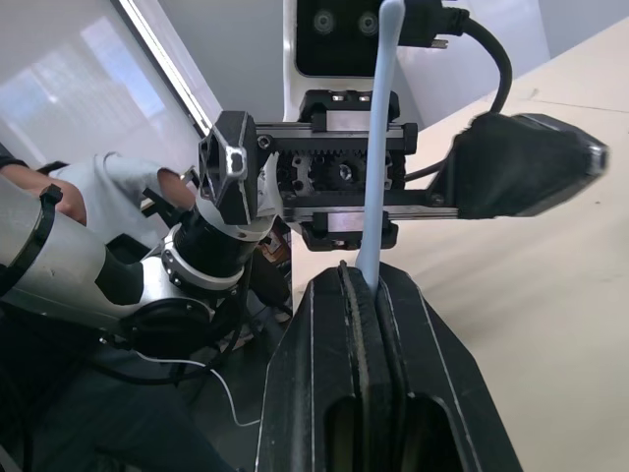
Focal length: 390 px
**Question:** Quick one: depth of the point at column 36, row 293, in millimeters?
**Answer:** 238 millimeters

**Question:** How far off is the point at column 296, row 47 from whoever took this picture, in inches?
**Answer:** 6.1 inches

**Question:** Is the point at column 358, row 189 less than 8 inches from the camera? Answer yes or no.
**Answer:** yes

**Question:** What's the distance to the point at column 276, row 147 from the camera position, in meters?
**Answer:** 0.148 meters

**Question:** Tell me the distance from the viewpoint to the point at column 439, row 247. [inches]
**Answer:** 13.7 inches

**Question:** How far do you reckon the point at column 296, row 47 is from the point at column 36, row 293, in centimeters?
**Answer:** 21.6 centimeters

